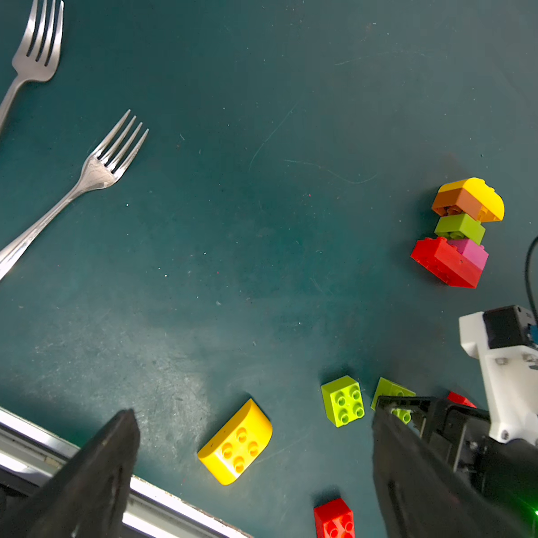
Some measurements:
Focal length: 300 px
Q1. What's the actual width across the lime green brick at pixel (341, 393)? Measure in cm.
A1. 3.5 cm

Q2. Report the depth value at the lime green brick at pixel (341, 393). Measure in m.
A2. 0.280 m

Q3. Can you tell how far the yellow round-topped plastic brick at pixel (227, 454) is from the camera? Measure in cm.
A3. 24.8 cm

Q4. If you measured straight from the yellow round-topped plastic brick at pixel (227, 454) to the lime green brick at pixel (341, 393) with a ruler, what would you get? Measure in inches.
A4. 4.4 in

